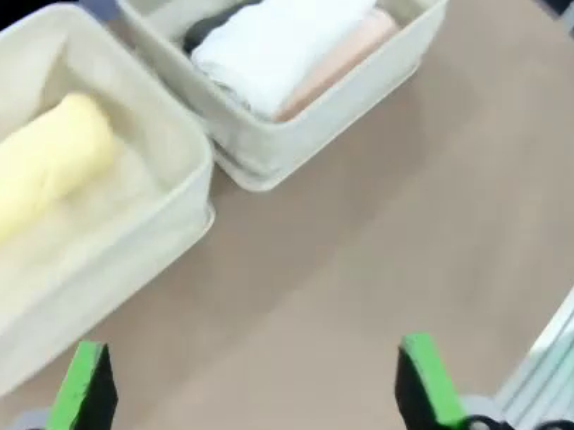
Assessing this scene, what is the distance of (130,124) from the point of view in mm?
458

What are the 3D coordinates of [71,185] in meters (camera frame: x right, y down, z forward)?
(-0.193, -0.026, 0.430)

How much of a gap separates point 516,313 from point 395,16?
0.36 metres

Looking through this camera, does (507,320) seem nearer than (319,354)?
No

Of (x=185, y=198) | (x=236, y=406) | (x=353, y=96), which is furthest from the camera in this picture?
(x=353, y=96)

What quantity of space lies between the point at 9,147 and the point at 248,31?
23.1 cm

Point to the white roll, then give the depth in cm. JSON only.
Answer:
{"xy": [284, 28], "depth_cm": 40.6}

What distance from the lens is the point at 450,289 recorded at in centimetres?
50.2

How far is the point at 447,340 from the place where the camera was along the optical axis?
48.2cm

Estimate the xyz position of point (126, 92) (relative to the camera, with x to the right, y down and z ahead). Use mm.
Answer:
(-138, -107, 420)

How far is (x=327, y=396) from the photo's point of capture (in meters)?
0.44

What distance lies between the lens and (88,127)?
421 mm

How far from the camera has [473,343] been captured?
486 mm

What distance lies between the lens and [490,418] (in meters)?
0.10

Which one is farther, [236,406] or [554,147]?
[554,147]

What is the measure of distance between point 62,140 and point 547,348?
0.67 metres

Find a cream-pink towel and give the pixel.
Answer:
[340,58]

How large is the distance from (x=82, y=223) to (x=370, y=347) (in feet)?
0.96

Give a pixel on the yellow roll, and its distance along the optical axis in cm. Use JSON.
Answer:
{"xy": [10, 191], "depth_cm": 39.4}

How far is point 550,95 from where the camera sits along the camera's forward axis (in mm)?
635
